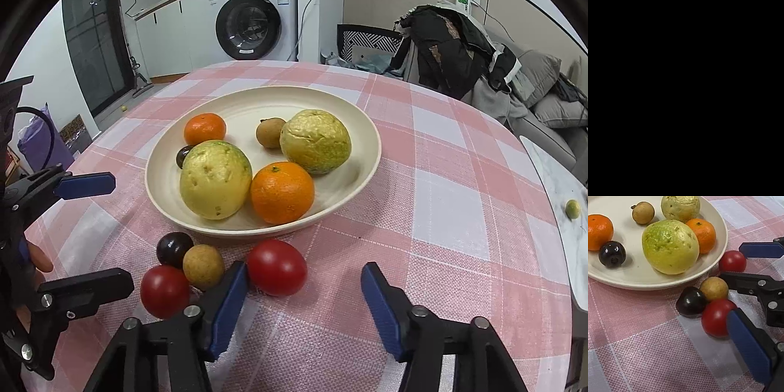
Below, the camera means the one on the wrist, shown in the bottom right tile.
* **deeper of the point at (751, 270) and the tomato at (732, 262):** the point at (751, 270)
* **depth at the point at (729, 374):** 5.4 in
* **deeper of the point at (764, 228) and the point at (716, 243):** the point at (764, 228)
